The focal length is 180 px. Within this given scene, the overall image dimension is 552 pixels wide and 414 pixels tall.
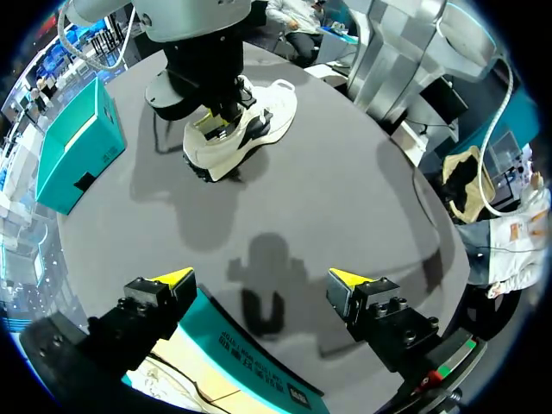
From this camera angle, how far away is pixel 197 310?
209mm

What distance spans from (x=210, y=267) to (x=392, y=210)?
407 mm

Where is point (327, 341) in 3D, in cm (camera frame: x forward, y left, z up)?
(26.8, -11.0, -25.8)

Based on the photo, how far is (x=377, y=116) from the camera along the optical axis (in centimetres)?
70.0

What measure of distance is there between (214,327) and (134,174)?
0.36 meters

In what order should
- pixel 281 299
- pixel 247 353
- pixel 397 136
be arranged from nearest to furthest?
pixel 247 353, pixel 281 299, pixel 397 136

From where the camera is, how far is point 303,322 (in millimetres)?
279

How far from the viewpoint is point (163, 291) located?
66mm

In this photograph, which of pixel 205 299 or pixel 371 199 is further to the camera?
pixel 371 199

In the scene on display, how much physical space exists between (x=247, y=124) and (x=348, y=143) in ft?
0.84

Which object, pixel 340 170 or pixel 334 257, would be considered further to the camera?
pixel 340 170

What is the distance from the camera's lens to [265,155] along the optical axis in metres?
0.37

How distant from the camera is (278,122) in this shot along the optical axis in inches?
13.85

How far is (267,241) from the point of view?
12.63 inches

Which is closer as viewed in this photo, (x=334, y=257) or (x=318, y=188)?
(x=334, y=257)

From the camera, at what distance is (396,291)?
6.6 centimetres

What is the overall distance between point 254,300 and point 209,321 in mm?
96

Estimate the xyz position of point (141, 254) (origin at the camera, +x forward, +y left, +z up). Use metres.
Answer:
(0.290, 0.257, -0.095)

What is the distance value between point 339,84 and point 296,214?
917 mm

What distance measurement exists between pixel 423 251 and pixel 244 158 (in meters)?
0.50

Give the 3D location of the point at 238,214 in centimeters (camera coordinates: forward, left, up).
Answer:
(33.1, 5.8, -1.4)

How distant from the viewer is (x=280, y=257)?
313 millimetres

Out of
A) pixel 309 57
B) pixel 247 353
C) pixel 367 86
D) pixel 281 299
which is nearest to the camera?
pixel 247 353
